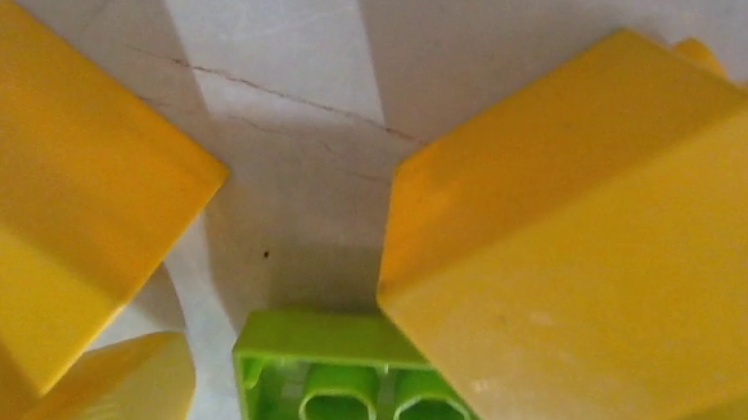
[request] If this picture were projected onto a screen, which side would the yellow-orange brick at (591, 242) be on for the audience in front: right or left?
[reply] right
[request] Discarding the one that sits lower in the picture, which of the yellow-orange brick at (591, 242) or the upturned green brick at (366, 402) is kept?
[reply] the yellow-orange brick
[request] Which way would a fan aimed from the upturned green brick at (366, 402) at the yellow-orange brick at (591, 242) push the air, right or left as seen by the camera?
[reply] right
[request] If two balls were rolled at equal speed straight from the camera, one to the upturned green brick at (366, 402) and one to the yellow-orange brick at (591, 242), which object would be hit later, the yellow-orange brick at (591, 242) or the upturned green brick at (366, 402)?
[reply] the upturned green brick
